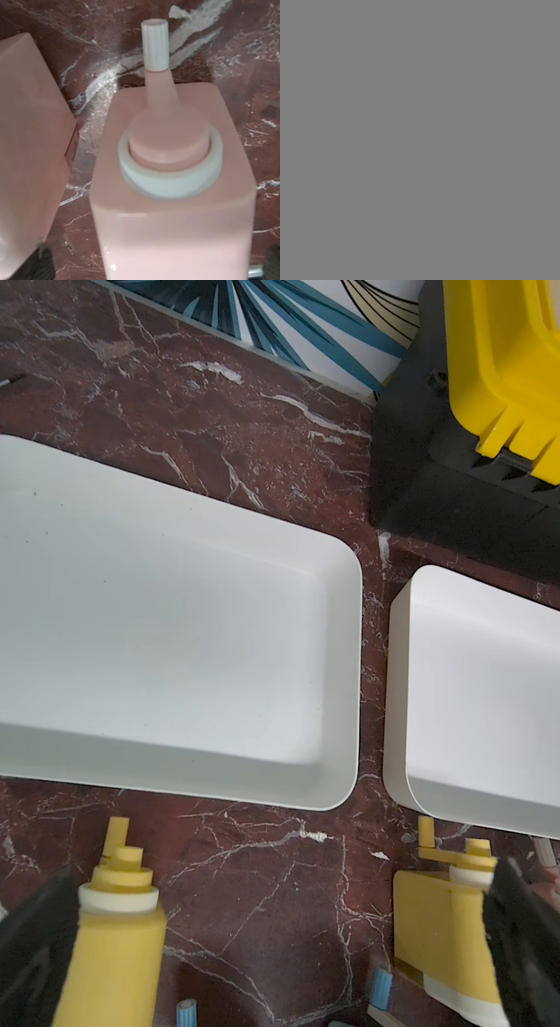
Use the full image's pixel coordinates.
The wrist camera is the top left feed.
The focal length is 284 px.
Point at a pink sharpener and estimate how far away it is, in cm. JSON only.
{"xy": [175, 200], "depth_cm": 8.5}
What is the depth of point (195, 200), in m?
0.084
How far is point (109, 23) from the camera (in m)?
0.136
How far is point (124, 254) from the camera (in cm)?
9.1
